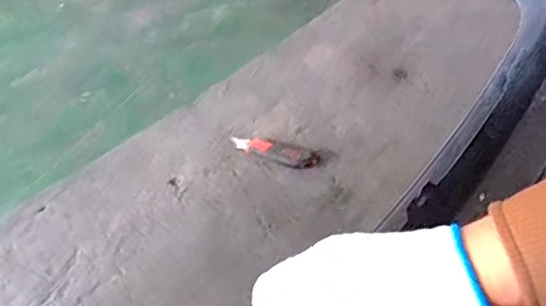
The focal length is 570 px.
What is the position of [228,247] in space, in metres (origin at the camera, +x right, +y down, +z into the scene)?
(-0.069, 0.147, 0.895)

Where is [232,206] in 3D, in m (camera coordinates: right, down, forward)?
(-0.067, 0.088, 0.951)

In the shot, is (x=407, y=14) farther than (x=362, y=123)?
Yes

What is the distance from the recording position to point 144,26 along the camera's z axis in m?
1.302

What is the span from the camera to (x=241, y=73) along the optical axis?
1.145 metres

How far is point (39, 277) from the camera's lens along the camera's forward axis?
2.876 feet

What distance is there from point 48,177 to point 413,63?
0.726m

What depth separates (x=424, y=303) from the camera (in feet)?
0.974

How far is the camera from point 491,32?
116.9 centimetres

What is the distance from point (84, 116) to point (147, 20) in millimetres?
311

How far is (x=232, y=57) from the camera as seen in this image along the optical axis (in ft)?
4.002

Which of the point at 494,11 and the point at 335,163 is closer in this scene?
the point at 335,163

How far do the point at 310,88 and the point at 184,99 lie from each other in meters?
0.249

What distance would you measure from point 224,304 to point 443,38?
0.730m

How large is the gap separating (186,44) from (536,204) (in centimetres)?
103.3

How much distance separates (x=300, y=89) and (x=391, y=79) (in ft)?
0.586

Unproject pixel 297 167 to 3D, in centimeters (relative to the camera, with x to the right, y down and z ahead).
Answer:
(4.3, 2.4, 98.0)

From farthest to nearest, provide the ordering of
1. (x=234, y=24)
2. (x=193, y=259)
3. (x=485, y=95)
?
(x=234, y=24)
(x=485, y=95)
(x=193, y=259)

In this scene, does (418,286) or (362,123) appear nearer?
(418,286)

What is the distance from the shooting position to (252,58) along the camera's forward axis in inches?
47.60

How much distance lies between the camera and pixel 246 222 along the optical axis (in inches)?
36.36

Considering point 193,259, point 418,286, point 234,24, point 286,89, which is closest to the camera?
point 418,286

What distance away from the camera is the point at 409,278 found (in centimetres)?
30.3
